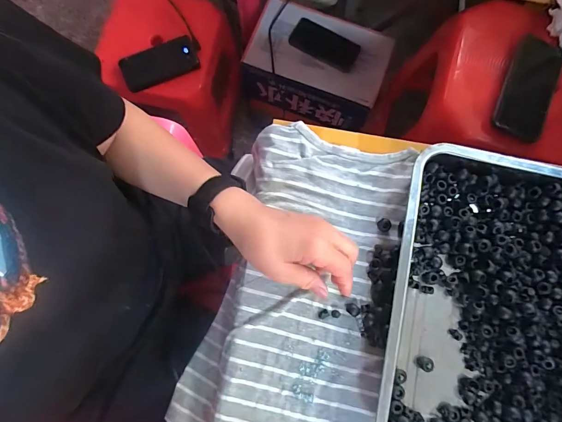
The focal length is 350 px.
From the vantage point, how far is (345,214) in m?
0.425

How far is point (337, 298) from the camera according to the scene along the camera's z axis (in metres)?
0.404

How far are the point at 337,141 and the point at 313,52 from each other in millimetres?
493

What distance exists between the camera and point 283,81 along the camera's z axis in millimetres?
845

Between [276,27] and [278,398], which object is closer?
[278,398]

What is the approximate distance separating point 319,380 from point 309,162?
9.84 inches

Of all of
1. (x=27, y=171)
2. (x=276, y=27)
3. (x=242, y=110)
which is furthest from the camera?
(x=242, y=110)

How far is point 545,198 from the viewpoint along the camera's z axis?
1.336 feet

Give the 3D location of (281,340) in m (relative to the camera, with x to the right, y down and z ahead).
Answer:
(0.000, 0.146, 0.398)

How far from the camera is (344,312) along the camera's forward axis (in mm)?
403

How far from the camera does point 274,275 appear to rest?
1.105 ft

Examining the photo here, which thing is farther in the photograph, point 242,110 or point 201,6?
point 242,110

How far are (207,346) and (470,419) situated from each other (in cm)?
30.5

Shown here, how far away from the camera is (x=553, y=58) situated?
578mm

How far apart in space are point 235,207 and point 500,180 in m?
0.318

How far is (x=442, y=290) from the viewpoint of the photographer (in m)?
0.404

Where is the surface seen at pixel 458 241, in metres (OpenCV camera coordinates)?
(0.204, 0.035, 0.404)

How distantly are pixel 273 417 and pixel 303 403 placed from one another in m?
0.035

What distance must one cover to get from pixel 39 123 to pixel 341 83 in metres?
0.702

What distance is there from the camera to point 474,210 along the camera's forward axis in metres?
0.422

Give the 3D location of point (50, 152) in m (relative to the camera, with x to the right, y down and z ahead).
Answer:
(-0.166, -0.042, 0.253)

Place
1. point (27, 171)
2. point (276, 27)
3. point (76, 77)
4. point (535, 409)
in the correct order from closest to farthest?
point (27, 171) → point (76, 77) → point (535, 409) → point (276, 27)

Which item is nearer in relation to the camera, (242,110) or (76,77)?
(76,77)
